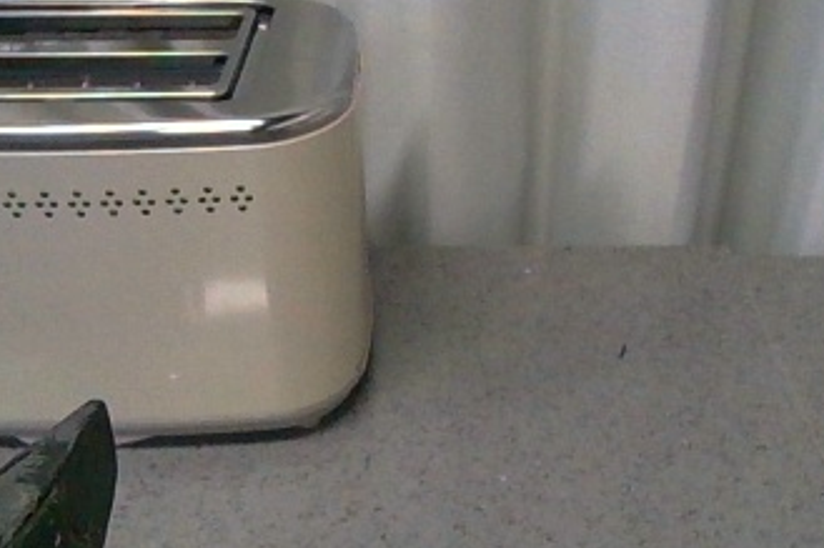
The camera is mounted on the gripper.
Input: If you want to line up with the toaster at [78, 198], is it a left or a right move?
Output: left
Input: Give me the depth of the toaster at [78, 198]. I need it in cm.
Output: 40.9 centimeters
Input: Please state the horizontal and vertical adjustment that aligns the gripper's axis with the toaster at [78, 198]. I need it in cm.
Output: left: 15.0 centimeters and down: 13.3 centimeters
